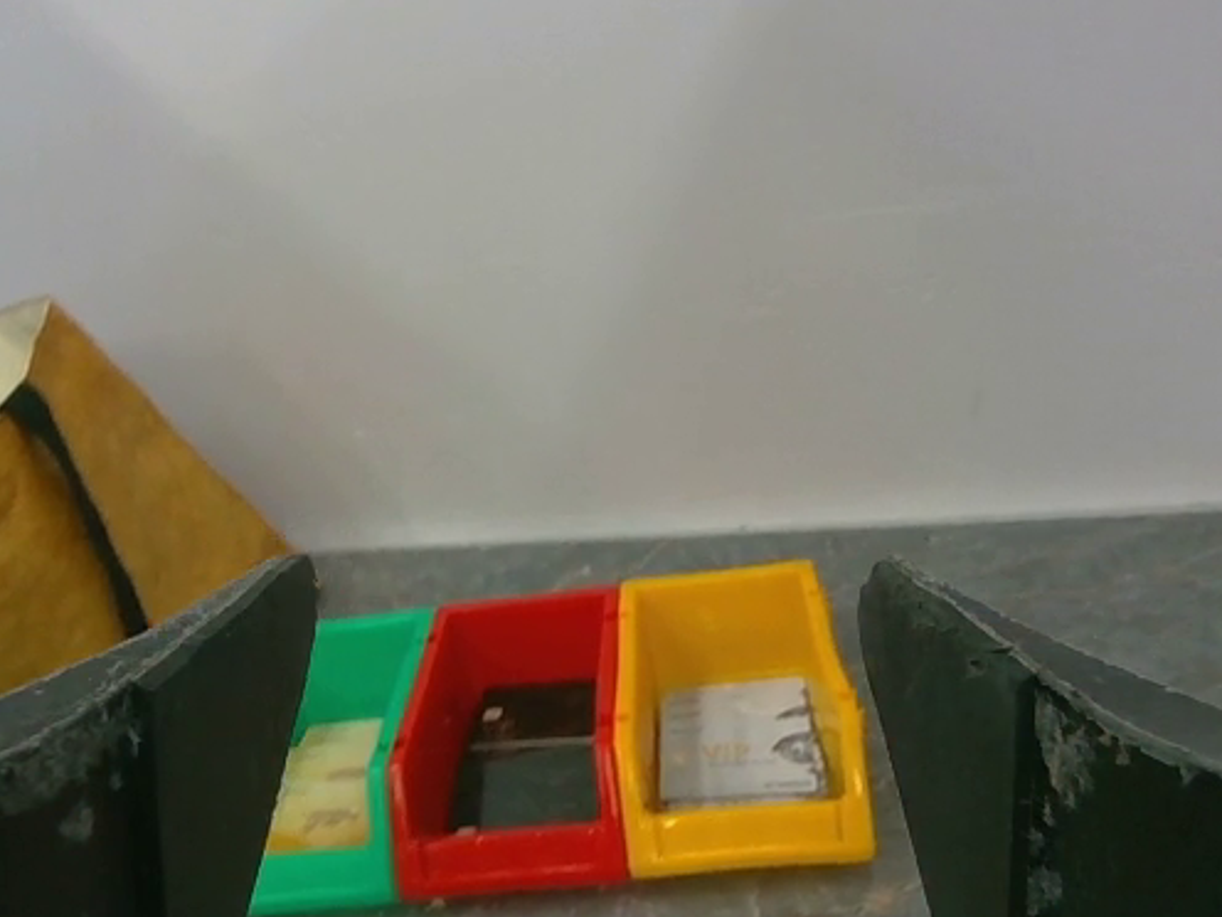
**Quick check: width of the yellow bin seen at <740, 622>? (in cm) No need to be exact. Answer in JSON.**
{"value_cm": 12}

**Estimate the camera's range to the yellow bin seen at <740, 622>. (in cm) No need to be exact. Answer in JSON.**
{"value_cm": 59}

